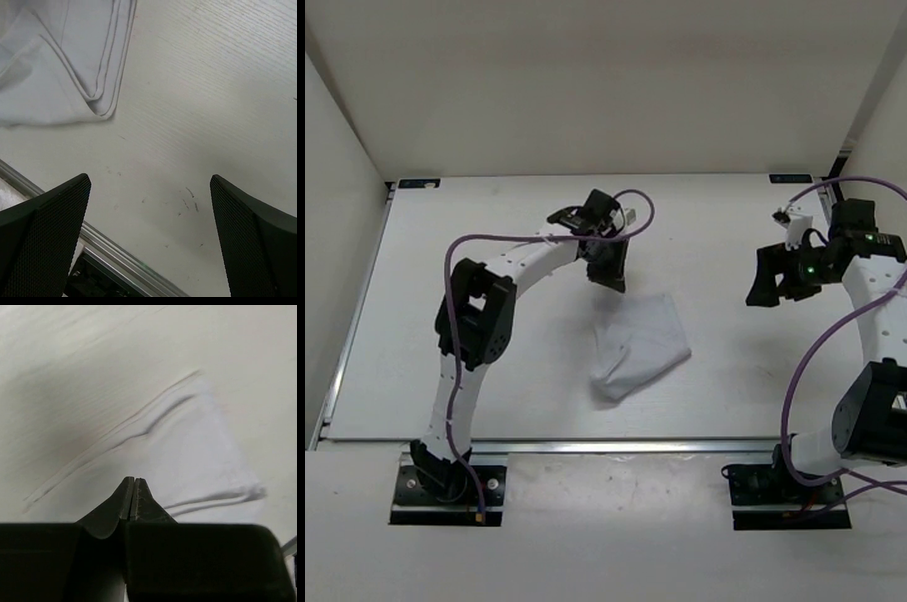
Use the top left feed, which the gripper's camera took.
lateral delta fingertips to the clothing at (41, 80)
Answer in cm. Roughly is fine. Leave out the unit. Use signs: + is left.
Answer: +16
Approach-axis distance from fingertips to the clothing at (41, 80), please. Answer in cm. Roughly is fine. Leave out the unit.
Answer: 22
